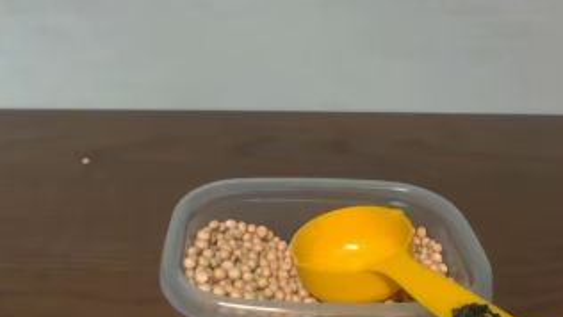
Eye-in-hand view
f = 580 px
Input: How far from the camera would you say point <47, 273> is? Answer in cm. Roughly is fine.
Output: ~37 cm
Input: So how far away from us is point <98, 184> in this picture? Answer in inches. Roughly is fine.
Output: ~19 in
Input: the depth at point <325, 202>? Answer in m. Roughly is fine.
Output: ~0.34 m
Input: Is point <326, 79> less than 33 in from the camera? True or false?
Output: true
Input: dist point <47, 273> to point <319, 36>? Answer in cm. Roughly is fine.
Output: ~36 cm
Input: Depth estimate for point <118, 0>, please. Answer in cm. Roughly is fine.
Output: ~56 cm
